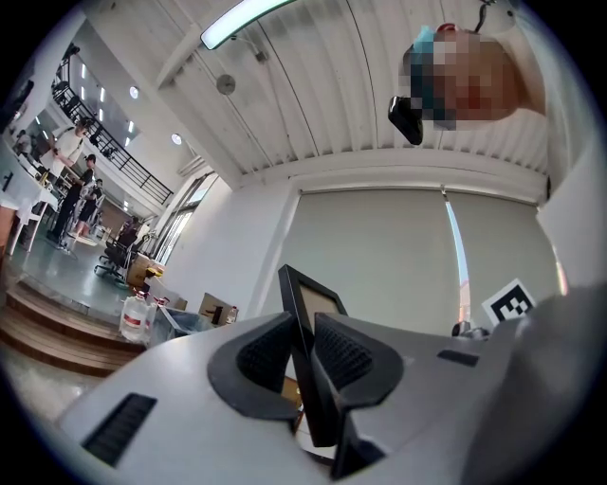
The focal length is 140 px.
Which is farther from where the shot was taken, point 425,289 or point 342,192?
point 342,192

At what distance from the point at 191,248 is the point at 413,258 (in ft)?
9.800

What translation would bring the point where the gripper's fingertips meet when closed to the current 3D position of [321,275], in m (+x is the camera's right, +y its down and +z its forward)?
(0.159, 0.243, 1.164)

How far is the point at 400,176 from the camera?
4.384ft

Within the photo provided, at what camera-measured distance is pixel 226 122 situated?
1398 millimetres

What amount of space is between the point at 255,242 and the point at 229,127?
1.590 m

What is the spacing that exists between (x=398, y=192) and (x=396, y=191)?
0.084ft

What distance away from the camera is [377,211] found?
1382 mm

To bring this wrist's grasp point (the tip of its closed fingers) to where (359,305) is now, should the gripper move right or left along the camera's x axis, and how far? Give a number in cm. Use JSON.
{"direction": "right", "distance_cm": 43.9}

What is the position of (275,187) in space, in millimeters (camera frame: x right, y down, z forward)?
(-386, -768, 1883)

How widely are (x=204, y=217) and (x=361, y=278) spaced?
2744 mm

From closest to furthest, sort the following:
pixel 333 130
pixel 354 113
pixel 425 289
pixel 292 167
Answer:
pixel 425 289 < pixel 354 113 < pixel 333 130 < pixel 292 167

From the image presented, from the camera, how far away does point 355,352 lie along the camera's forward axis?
0.205 ft

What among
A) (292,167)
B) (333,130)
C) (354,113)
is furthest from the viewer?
(292,167)

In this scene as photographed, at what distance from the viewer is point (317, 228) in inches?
60.59

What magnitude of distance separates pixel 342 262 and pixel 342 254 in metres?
0.086

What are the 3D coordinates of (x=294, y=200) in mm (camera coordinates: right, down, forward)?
(-117, -546, 1801)

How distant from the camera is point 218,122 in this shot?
1.393 metres

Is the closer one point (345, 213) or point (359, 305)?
point (359, 305)

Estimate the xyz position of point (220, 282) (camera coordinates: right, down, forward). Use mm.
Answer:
(-904, 439, 1407)

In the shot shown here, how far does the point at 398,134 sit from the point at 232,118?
1.943 m

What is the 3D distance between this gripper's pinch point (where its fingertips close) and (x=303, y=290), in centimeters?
3.6

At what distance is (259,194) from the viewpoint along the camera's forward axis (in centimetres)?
194.1

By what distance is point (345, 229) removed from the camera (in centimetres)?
141.4

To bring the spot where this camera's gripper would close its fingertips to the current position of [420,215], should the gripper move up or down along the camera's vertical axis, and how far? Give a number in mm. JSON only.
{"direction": "up", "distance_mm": 325}

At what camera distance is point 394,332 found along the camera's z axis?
0.062 metres

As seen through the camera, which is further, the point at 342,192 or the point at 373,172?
the point at 342,192
